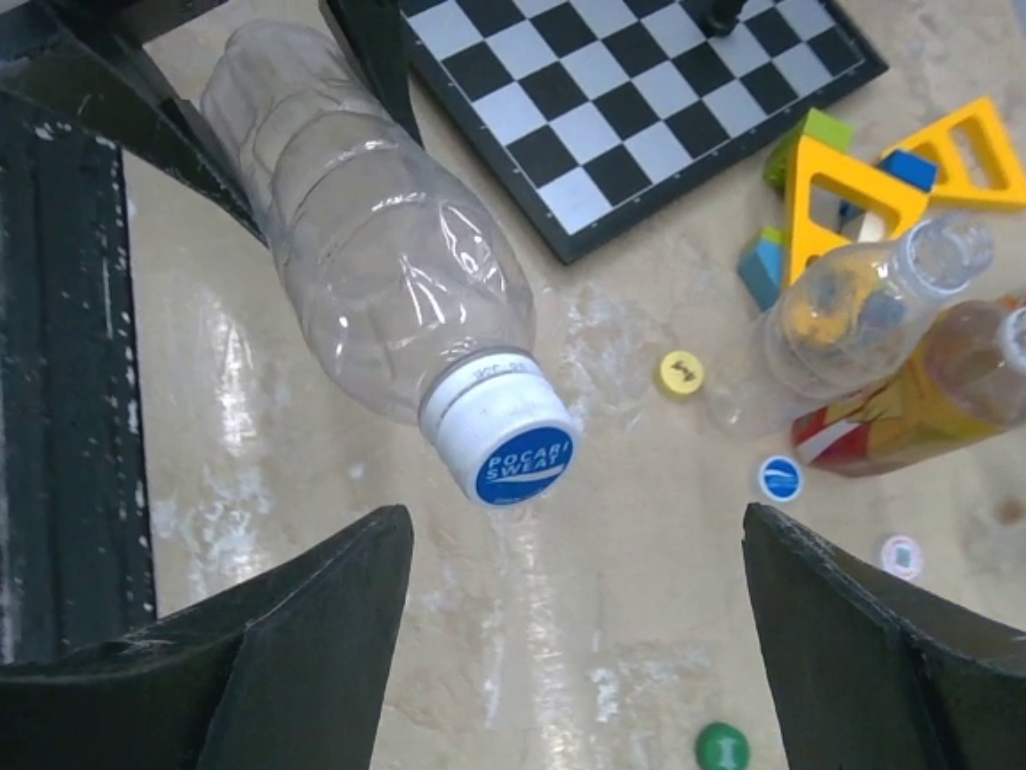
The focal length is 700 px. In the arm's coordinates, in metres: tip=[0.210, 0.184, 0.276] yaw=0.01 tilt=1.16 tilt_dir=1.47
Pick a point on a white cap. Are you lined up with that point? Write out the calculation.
White cap: at (495, 422)
Spot straight below the gripper: (465, 587)
Error right in the picture: about -0.019 m (measured in the arm's xy plane; from this camera angle, the point appears right of the landing spot)
Error up in the picture: about 0.019 m
Picture right, in the arm's axes = (cos(yaw), sin(yaw)) = (cos(0.01), sin(0.01)) = (1.000, 0.010)
Picture up, in the arm's axes = (-sin(yaw), cos(yaw)) = (-0.010, 1.000)
Move = error right * picture right + error up * picture up = -0.019 * (1.000, 0.010) + 0.019 * (-0.010, 1.000) = (-0.019, 0.019) m
Goal = tip + move = (0.210, 0.184) + (-0.019, 0.019) = (0.191, 0.203) m
Length of the move = sqrt((-0.019)^2 + 0.019^2) = 0.027 m
Lined up (within 0.02 m)? 0.027 >= 0.02, so no
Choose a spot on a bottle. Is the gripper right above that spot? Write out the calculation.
Bottle: at (400, 274)
Spot straight below the gripper: (465, 587)
Error right in the picture: about -0.040 m
Error up in the picture: about 0.056 m
Picture right, in the arm's axes = (cos(yaw), sin(yaw)) = (cos(0.01), sin(0.01)) = (1.000, 0.010)
Picture up, in the arm's axes = (-sin(yaw), cos(yaw)) = (-0.010, 1.000)
Move = error right * picture right + error up * picture up = -0.040 * (1.000, 0.010) + 0.056 * (-0.010, 1.000) = (-0.041, 0.056) m
Goal = tip + move = (0.210, 0.184) + (-0.041, 0.056) = (0.169, 0.240) m
Length of the move = sqrt((-0.041)^2 + 0.056^2) = 0.069 m
Lined up (within 0.02 m)? 0.069 >= 0.02, so no
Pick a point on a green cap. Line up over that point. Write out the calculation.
Green cap: at (721, 745)
Spot straight below the gripper: (465, 587)
Error right in the picture: about 0.145 m
Error up in the picture: about -0.086 m
Picture right, in the arm's axes = (cos(yaw), sin(yaw)) = (cos(0.01), sin(0.01)) = (1.000, 0.010)
Picture up, in the arm's axes = (-sin(yaw), cos(yaw)) = (-0.010, 1.000)
Move = error right * picture right + error up * picture up = 0.145 * (1.000, 0.010) + (-0.086) * (-0.010, 1.000) = (0.146, -0.085) m
Goal = tip + move = (0.210, 0.184) + (0.146, -0.085) = (0.356, 0.099) m
Length of the move = sqrt(0.146^2 + (-0.085)^2) = 0.169 m
Lined up to begin with (within 0.02 m)? 0.169 >= 0.02, so no
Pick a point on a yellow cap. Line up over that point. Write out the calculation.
Yellow cap: at (681, 372)
Spot straight below the gripper: (465, 587)
Error right in the picture: about 0.127 m
Error up in the picture: about 0.134 m
Picture right, in the arm's axes = (cos(yaw), sin(yaw)) = (cos(0.01), sin(0.01)) = (1.000, 0.010)
Picture up, in the arm's axes = (-sin(yaw), cos(yaw)) = (-0.010, 1.000)
Move = error right * picture right + error up * picture up = 0.127 * (1.000, 0.010) + 0.134 * (-0.010, 1.000) = (0.126, 0.135) m
Goal = tip + move = (0.210, 0.184) + (0.126, 0.135) = (0.336, 0.319) m
Length of the move = sqrt(0.126^2 + 0.135^2) = 0.185 m
Lined up to begin with (within 0.02 m)? 0.185 >= 0.02, so no
